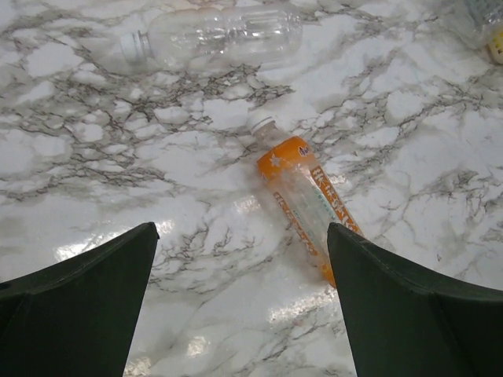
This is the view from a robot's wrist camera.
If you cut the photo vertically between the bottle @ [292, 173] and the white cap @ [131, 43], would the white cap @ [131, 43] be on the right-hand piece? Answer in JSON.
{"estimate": "no"}
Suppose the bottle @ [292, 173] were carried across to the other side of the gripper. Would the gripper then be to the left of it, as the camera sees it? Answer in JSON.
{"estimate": "no"}
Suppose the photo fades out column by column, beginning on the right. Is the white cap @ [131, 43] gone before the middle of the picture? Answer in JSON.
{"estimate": "no"}
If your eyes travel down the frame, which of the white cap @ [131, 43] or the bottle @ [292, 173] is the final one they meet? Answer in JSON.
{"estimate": "the bottle"}
